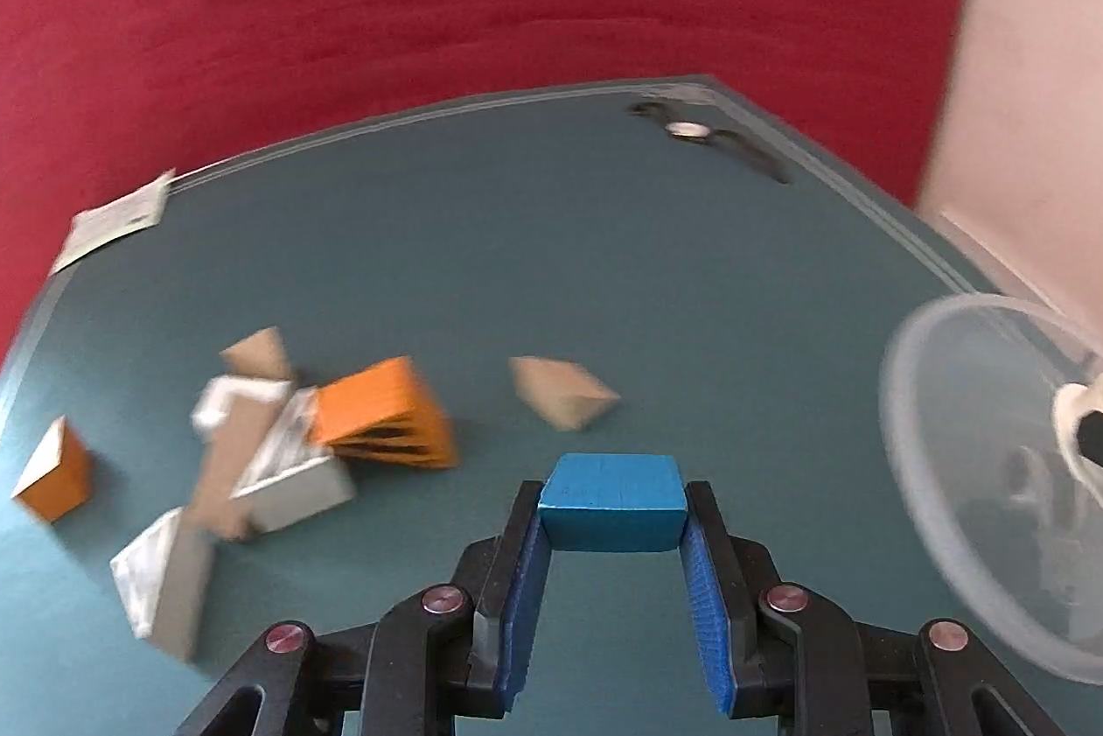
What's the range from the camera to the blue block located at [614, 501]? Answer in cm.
10.4 cm
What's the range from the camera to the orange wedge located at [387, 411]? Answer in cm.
17.1 cm
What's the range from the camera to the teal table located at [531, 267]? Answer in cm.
29.6 cm
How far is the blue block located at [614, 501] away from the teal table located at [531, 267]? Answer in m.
0.213 m
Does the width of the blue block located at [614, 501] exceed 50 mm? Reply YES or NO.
NO
